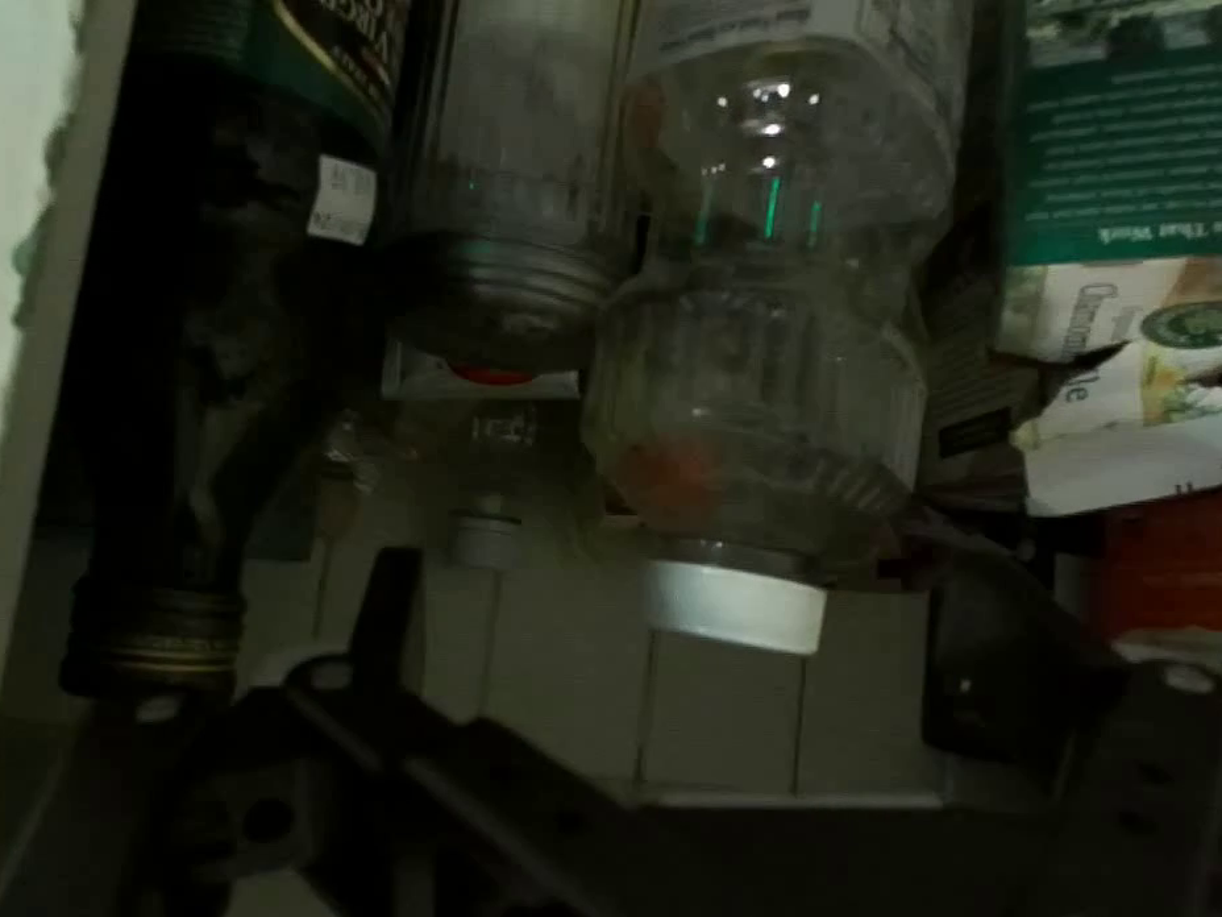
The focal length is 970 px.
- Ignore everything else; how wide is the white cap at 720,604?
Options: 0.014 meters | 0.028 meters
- 0.014 meters
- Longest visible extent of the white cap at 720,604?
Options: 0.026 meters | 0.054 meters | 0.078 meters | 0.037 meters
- 0.037 meters
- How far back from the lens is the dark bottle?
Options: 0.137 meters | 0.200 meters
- 0.200 meters
